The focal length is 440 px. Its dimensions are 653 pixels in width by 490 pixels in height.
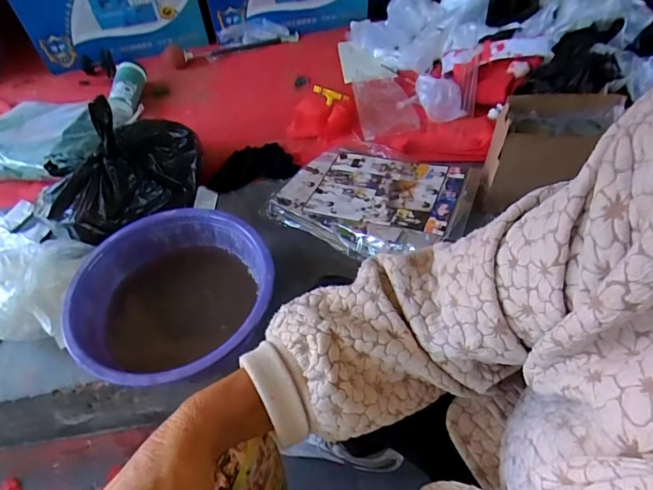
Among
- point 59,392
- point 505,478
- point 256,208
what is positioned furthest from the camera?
point 256,208

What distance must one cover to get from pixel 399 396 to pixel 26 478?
2.450 ft

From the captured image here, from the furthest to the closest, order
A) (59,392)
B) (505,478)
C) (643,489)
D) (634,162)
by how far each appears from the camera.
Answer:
1. (59,392)
2. (505,478)
3. (634,162)
4. (643,489)

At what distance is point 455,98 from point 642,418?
0.918m

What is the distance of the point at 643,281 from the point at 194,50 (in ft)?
4.140

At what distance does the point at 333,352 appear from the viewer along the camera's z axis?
281 mm

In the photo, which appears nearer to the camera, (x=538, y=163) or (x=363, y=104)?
(x=538, y=163)

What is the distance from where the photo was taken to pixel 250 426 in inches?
11.19

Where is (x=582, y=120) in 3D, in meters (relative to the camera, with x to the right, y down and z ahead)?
(0.424, -0.206, 0.724)

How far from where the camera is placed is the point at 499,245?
0.881ft

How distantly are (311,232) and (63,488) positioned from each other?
0.583 m

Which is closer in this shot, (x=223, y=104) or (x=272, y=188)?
(x=272, y=188)

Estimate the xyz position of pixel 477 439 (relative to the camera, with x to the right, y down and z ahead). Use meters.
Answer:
(0.122, 0.156, 0.355)

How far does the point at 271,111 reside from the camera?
107.0 centimetres

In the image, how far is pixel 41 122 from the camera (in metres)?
0.979

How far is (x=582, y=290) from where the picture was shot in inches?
8.26

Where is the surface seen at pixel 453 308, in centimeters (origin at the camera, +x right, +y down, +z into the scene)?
(8.2, 4.1, 28.3)

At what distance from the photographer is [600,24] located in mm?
1147

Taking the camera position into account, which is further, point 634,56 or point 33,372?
point 634,56

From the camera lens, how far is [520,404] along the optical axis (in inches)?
12.19

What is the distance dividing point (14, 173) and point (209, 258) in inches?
20.96

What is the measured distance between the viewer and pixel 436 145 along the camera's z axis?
3.002 feet

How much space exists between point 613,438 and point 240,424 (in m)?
0.201
